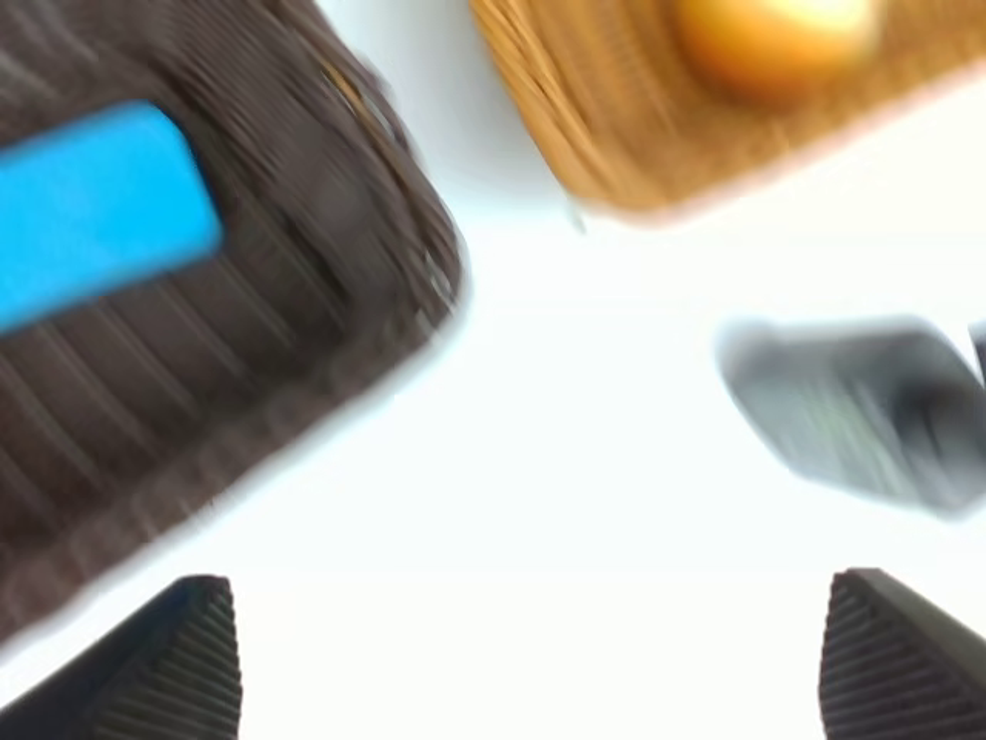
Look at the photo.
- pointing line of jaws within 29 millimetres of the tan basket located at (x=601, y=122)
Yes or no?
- No.
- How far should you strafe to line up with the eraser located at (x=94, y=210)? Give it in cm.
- Seen from the wrist camera, the eraser located at (x=94, y=210) is offset from the fingertips by 13.0 centimetres left.
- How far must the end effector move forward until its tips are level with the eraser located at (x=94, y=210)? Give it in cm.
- Moving straight along its axis, the tool tip reaches the level of the eraser located at (x=94, y=210) after 19.1 centimetres.
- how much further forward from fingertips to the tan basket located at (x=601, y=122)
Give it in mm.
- For the fingertips to be even with the tan basket located at (x=601, y=122), the arm must advance 243 millimetres.
